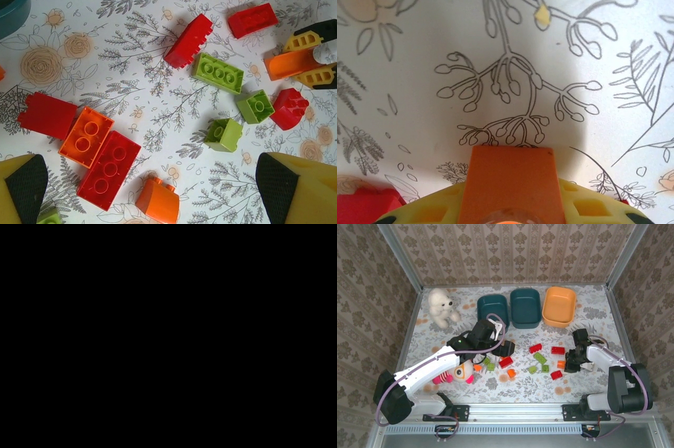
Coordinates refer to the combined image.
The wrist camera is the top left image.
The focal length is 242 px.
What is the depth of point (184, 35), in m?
0.268
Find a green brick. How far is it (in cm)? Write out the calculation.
Pixel: (223, 134)
Edge pixels: (217, 150), (229, 118)
Span in the image = √((229 − 217)² + (150 − 118)²) = 34 px
Physical span ≈ 3.9 cm
Depth = focal length × physical span ÷ span in the image = 242 × 3.9 ÷ 34 = 27.8 cm
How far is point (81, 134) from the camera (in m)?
0.223
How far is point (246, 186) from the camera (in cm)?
28.4
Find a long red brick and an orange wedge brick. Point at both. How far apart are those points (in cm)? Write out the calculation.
Long red brick: at (109, 170), depth ≈ 22.1 cm
Orange wedge brick: at (158, 201), depth ≈ 22.2 cm
Offset across the image ≈ 5.4 cm
Depth offset = 22.2 − 22.1 = 0.1 cm
Total distance = √(offset across the image² + depth offset²) = √(5.4² + 0.1²) = 5.4 cm
